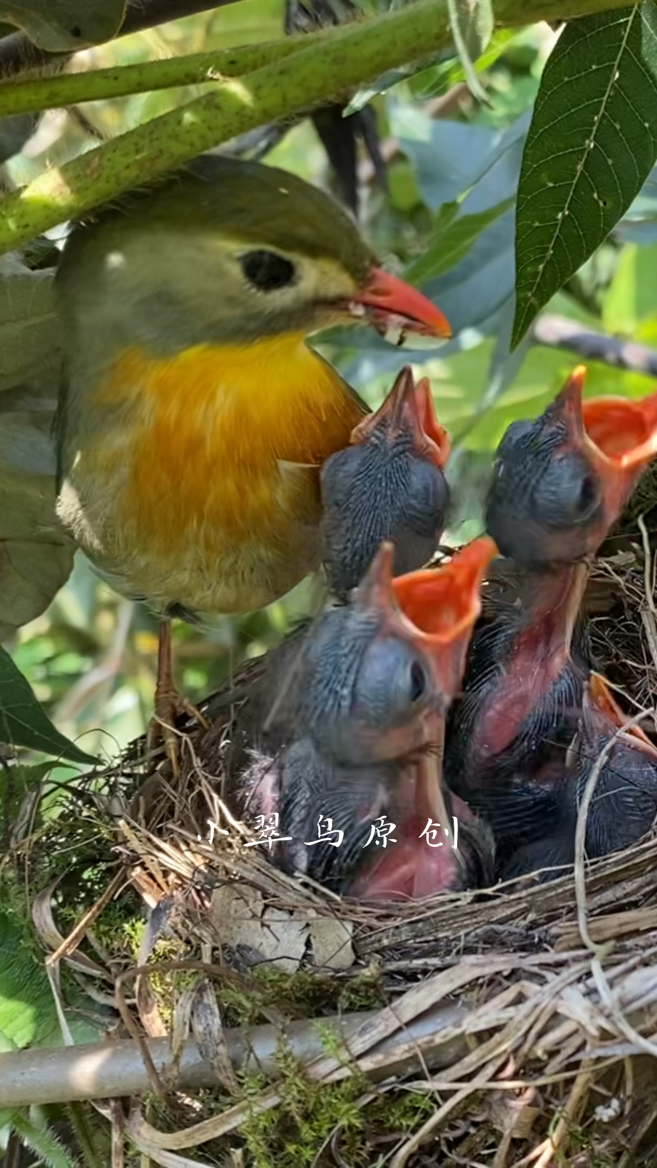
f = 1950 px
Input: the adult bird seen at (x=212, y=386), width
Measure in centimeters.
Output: About 4.4 centimeters
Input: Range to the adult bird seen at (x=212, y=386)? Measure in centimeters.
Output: About 28.7 centimeters
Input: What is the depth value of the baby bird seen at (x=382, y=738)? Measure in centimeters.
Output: About 26.2 centimeters
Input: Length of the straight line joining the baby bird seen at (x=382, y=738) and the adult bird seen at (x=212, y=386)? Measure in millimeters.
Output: About 61 millimeters
